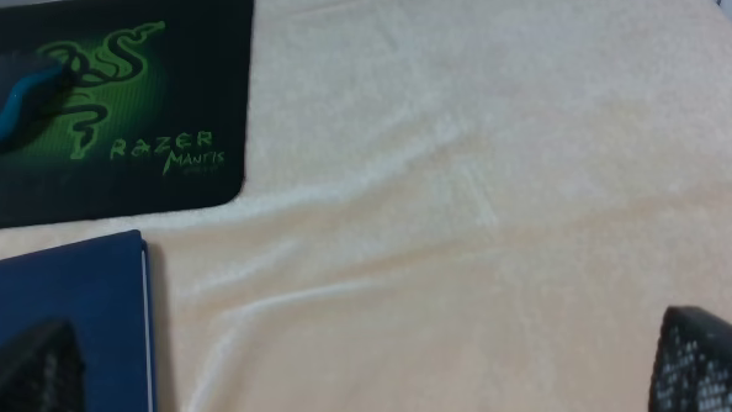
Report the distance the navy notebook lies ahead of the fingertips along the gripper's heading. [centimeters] 28.1 cm.
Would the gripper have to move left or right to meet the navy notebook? Left.
